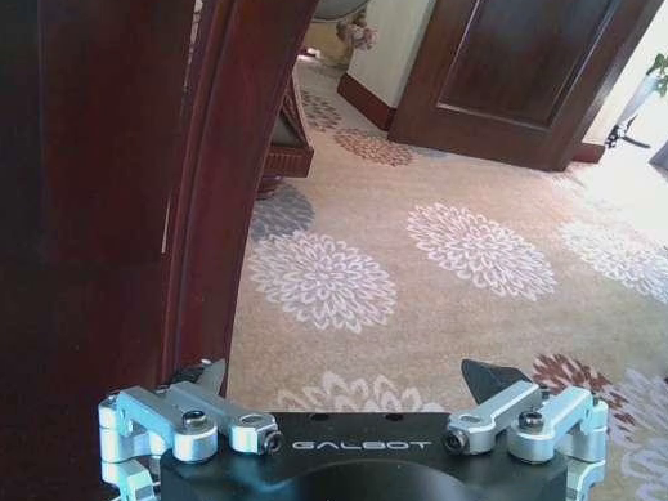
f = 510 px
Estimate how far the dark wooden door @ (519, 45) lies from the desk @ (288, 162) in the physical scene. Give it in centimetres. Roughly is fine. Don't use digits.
one hundred seven centimetres
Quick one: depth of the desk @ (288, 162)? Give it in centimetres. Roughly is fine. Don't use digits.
one hundred twenty-six centimetres
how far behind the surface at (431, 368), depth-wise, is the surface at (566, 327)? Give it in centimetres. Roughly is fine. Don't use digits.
twenty-five centimetres
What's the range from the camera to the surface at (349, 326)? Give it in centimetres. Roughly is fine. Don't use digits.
ninety-five centimetres
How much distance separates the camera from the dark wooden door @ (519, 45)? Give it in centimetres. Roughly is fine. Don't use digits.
one hundred eighty centimetres
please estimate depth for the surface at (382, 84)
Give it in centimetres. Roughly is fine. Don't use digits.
one hundred ninety-two centimetres
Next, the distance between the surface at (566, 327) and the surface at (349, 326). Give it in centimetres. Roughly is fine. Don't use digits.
fifty-six centimetres
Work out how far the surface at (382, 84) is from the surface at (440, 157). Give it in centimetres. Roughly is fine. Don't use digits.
thirty-seven centimetres
